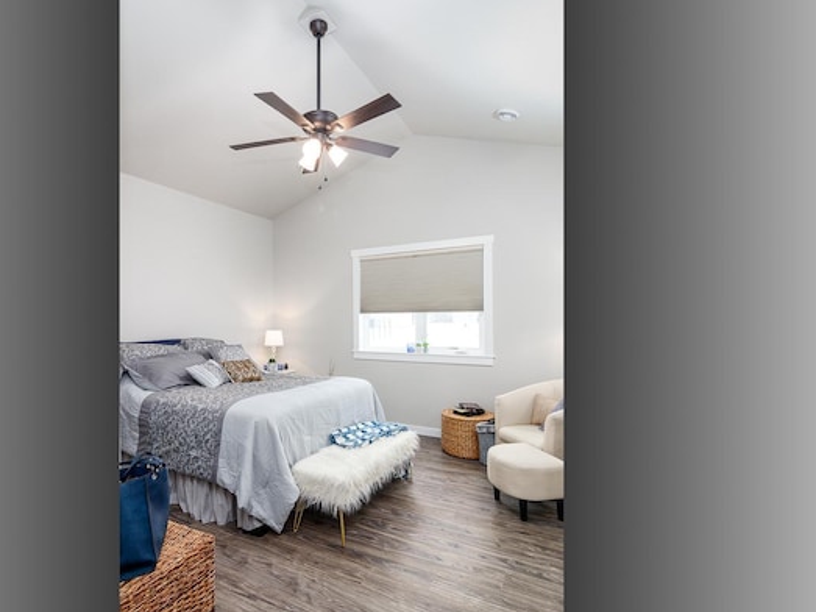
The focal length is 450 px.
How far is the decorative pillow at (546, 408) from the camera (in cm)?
364.5
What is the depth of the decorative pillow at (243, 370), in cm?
410.5
